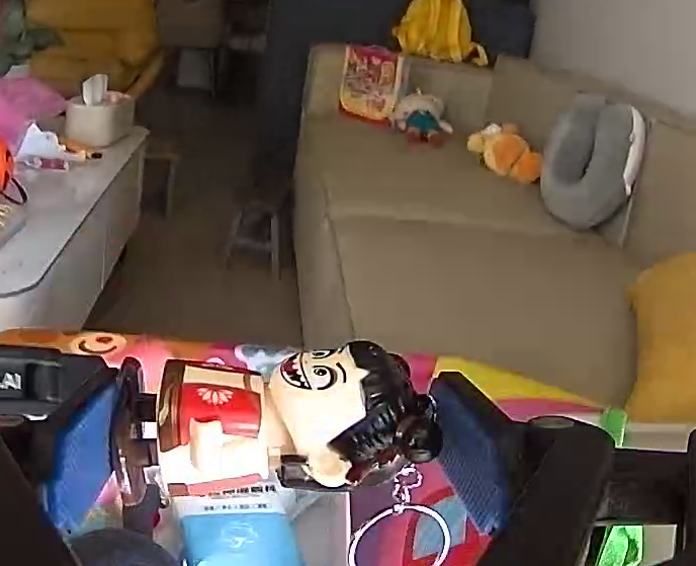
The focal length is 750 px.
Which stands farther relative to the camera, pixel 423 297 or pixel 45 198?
pixel 45 198

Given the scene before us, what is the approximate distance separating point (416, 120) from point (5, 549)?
6.648ft

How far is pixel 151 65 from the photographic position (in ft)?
7.912

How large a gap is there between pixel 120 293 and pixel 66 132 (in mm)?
415

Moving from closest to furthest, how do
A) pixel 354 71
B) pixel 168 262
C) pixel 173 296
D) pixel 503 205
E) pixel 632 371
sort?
pixel 632 371 → pixel 503 205 → pixel 173 296 → pixel 168 262 → pixel 354 71

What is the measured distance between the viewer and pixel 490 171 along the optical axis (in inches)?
72.14

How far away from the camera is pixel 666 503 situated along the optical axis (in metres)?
0.087

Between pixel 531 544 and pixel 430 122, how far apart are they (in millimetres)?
2019

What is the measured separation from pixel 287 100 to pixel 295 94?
0.038m

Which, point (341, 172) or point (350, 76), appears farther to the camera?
point (350, 76)

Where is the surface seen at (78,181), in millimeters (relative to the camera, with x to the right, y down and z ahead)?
(-531, -195, 1415)

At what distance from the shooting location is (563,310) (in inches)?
43.01

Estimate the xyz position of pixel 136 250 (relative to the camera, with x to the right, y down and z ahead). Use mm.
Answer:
(-594, -87, 2065)

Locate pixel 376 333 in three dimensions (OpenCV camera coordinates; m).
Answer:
(0.038, 0.066, 0.979)

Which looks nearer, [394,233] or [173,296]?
[394,233]

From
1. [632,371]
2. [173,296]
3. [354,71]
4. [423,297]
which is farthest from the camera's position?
[354,71]

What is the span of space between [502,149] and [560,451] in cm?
178.6

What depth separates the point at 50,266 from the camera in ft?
3.447

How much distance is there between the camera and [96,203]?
4.417ft

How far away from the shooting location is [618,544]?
0.281 metres

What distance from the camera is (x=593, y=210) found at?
147.8 centimetres

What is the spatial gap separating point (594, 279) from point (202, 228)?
1386 millimetres

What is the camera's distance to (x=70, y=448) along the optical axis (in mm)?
97
